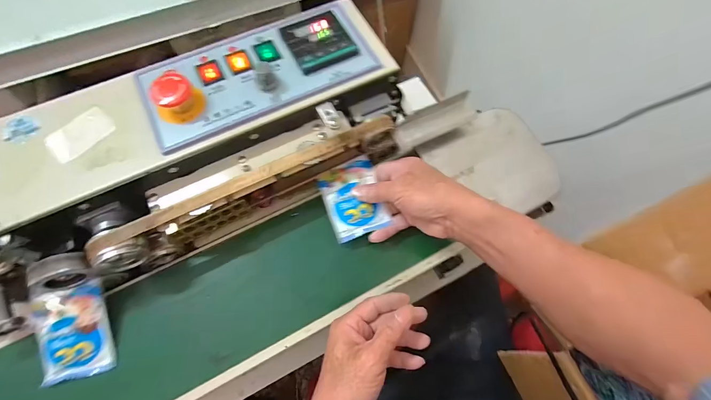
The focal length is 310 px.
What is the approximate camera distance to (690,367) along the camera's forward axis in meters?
0.226

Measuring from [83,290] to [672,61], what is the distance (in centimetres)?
115.9

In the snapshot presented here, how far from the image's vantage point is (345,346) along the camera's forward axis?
305 millimetres

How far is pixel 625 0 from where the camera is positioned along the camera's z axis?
0.778m

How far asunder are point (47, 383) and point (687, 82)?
118.7cm

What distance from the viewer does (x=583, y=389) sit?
363mm

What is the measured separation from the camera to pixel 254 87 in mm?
338

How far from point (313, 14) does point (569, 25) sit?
921mm

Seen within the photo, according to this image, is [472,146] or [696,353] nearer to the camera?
[696,353]

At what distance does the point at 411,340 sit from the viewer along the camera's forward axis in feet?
1.143

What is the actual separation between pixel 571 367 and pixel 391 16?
1.247 metres

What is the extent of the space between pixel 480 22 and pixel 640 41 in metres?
0.508

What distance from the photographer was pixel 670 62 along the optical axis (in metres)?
0.706

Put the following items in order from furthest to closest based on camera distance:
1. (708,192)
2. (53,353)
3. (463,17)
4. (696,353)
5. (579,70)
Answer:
(463,17) > (579,70) > (53,353) > (708,192) > (696,353)

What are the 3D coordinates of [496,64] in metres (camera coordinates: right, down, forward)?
(0.531, -0.509, 1.158)

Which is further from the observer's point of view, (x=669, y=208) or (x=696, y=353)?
(x=669, y=208)

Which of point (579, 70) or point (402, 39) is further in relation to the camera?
point (402, 39)

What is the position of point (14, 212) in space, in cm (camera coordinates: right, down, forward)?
(-37.1, 1.4, 33.5)

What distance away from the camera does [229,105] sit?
1.088 feet

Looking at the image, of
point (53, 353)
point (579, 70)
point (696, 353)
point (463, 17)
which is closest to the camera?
point (696, 353)

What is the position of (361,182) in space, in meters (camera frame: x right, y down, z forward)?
(0.008, -0.022, 0.386)

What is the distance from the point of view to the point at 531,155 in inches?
17.41

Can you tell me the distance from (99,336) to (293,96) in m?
0.336
